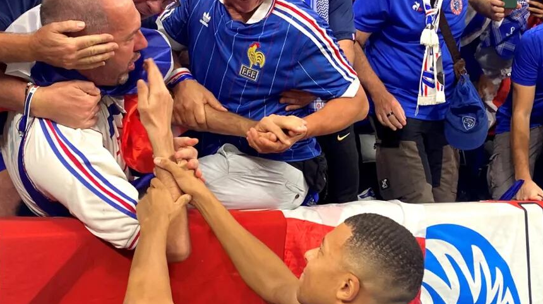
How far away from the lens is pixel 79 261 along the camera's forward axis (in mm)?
2225

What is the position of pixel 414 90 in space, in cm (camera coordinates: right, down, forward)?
(75, -32, 390)

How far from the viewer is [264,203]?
2.88 m

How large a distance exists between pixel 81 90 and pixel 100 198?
331 mm

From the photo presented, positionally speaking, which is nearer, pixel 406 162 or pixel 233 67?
pixel 233 67

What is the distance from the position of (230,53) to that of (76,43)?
2.71ft

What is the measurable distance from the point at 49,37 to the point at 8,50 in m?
0.14

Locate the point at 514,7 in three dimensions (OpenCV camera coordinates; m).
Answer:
(1.37, -0.82, 4.19)

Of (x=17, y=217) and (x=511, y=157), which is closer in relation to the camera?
(x=17, y=217)

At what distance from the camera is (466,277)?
10.8 feet

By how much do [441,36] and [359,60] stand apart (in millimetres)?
492

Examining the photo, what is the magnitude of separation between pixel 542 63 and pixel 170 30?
2372mm

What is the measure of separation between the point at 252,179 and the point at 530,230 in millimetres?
1542

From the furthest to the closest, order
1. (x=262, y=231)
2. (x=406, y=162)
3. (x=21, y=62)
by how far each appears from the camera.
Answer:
(x=406, y=162) > (x=262, y=231) > (x=21, y=62)

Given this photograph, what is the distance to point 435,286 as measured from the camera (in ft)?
10.5

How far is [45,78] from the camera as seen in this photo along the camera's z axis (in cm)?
231

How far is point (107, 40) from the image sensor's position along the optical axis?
2140 mm

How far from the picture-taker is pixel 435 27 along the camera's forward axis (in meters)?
3.84

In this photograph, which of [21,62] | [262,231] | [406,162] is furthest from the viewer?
[406,162]

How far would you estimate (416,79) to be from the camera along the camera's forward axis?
389 centimetres

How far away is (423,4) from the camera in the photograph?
12.6 ft

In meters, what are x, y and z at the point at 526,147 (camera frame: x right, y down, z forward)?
(1.45, -0.03, 4.21)

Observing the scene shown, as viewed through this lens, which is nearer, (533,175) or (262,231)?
(262,231)
